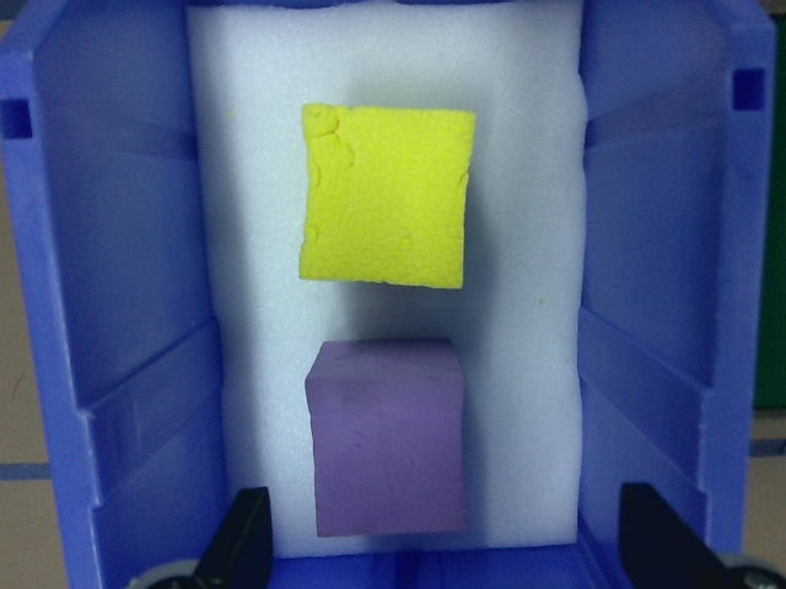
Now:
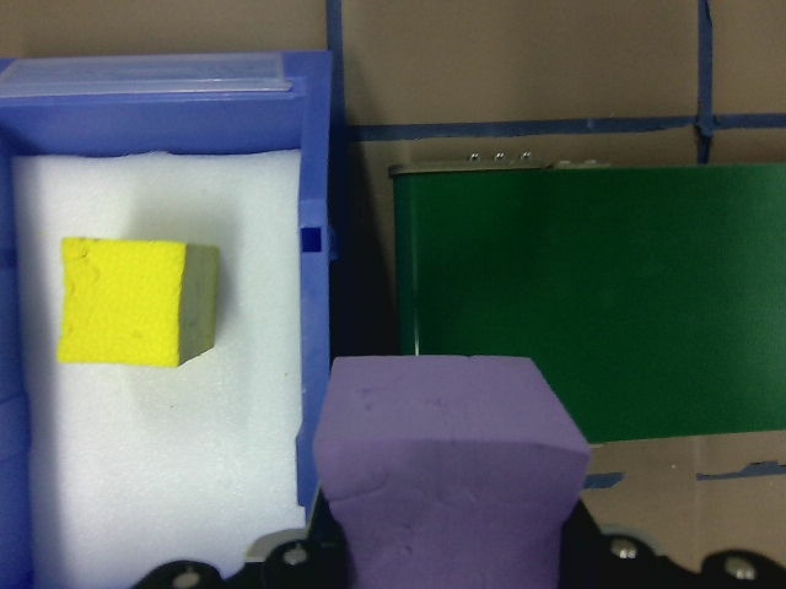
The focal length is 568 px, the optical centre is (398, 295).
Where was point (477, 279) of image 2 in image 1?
out of view
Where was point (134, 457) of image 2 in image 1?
hidden
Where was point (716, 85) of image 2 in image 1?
out of view
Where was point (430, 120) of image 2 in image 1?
out of view
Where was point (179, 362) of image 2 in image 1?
[460, 280]
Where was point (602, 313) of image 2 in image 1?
out of view
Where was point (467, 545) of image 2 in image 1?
out of view
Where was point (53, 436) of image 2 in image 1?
[250, 372]
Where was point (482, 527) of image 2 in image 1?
out of view
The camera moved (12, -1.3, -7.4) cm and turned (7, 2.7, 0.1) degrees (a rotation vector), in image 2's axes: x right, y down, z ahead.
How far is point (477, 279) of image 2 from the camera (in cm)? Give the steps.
Match in image 1: out of view, so can't triangulate
Depth ≈ 30.4 cm
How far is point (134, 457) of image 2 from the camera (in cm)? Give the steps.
Match in image 1: hidden, so can't triangulate
Depth ≈ 33.7 cm
